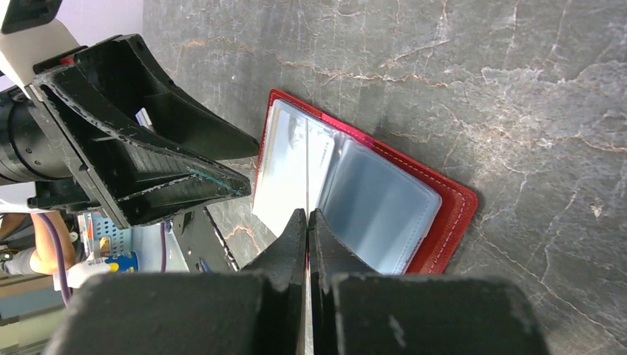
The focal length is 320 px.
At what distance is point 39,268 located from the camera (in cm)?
118.2

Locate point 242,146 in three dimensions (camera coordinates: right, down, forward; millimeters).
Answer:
(-55, -25, 254)

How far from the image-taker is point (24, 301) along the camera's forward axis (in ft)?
14.487

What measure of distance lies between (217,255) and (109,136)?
0.707 ft

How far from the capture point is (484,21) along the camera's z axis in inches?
4.75

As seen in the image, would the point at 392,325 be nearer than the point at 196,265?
Yes

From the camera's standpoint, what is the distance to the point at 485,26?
12.1 cm

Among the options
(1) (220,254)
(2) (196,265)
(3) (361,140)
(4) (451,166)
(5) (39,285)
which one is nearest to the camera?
(4) (451,166)

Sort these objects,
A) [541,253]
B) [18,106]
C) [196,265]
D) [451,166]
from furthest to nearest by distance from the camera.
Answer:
[196,265], [18,106], [451,166], [541,253]

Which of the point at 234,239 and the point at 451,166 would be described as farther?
the point at 234,239

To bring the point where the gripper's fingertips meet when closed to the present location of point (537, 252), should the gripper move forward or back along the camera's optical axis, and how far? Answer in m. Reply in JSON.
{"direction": "back", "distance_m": 0.035}

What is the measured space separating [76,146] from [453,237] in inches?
7.63

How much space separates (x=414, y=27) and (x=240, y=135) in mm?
152

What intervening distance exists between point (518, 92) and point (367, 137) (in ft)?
0.234

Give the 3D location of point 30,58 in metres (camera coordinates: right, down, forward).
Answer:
(-0.159, -0.068, 0.179)

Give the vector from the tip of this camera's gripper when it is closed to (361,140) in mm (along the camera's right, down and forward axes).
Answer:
(28, -37, 20)

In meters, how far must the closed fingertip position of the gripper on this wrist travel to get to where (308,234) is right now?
0.039

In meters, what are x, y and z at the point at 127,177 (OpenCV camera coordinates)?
(-0.112, 0.000, 0.194)

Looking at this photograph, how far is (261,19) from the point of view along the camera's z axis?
0.799 ft

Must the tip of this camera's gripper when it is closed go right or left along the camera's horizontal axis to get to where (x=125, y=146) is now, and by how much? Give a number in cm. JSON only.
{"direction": "left", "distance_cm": 10.6}

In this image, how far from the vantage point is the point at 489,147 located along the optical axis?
0.406ft

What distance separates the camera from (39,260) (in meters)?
1.165

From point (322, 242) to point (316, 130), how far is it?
0.101 metres

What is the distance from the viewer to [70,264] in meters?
1.188

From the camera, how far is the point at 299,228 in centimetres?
11.4

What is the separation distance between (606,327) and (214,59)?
0.335m

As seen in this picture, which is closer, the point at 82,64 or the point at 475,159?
the point at 475,159
